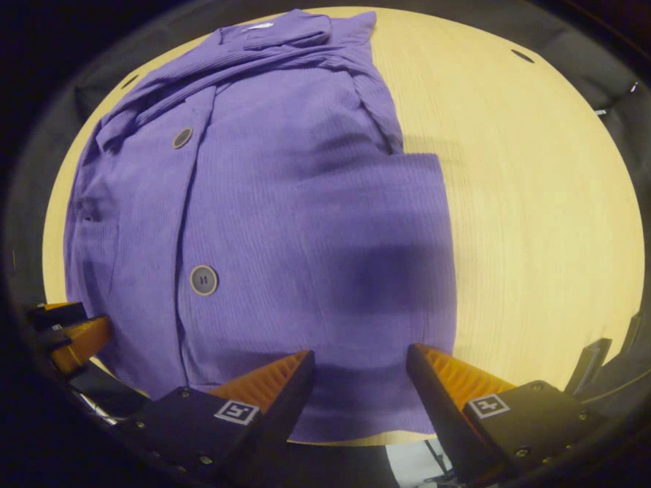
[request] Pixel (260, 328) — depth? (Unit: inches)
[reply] Roughly 5.2 in.
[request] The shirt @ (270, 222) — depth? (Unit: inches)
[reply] Roughly 5.4 in.
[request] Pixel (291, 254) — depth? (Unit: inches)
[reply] Roughly 5.3 in.
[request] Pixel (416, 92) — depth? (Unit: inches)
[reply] Roughly 6.0 in.
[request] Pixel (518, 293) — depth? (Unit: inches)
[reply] Roughly 4.9 in.
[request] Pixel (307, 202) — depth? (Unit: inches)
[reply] Roughly 5.3 in.
